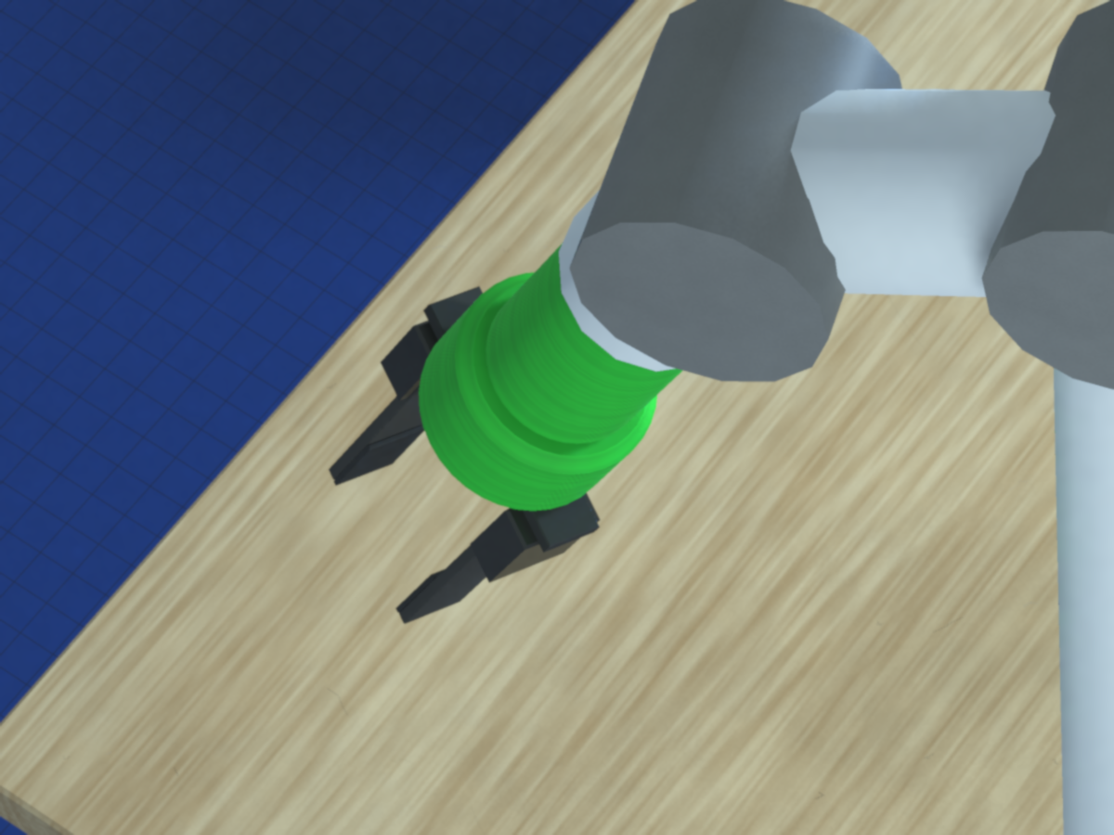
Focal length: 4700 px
1. How far is the surface at x=711, y=142 from me, looking through this camera? In m, please. Answer in JSON.
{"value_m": 1.32}
2. Measure the straight-line distance from the surface at x=435, y=466 to the surface at x=829, y=196. In m, please. Answer in JSON.
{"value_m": 0.74}
3. Find the distance between the surface at x=200, y=598 and the surface at x=370, y=687. In m, please. Answer in JSON.
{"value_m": 0.09}
4. Does the surface at x=859, y=150 fall at a range of less than 3 metres from the camera? Answer in JSON.
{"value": true}
5. I need to know which of the surface at x=370, y=687 and the surface at x=829, y=196 is farther from the camera. Answer in JSON.
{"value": "surface at x=370, y=687"}
6. For this image, is the camera closer to the surface at x=200, y=598 or not, when compared with the surface at x=56, y=420? Answer in JSON.
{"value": true}
7. Distance from the surface at x=56, y=420 to the surface at x=711, y=142? In m, please. Answer in JSON.
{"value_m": 1.82}
